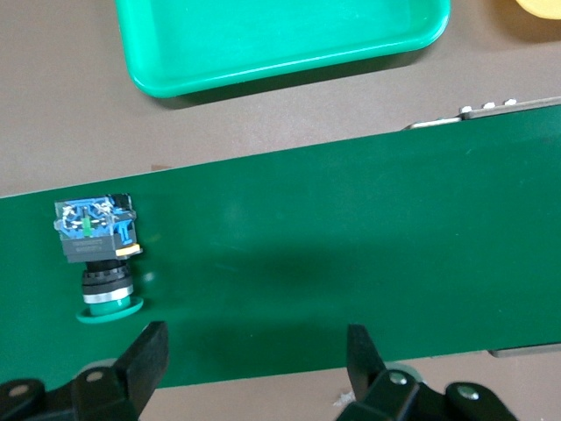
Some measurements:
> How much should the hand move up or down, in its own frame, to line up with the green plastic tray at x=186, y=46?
19 cm up
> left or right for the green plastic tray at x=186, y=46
left
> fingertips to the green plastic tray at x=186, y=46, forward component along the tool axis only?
15 cm
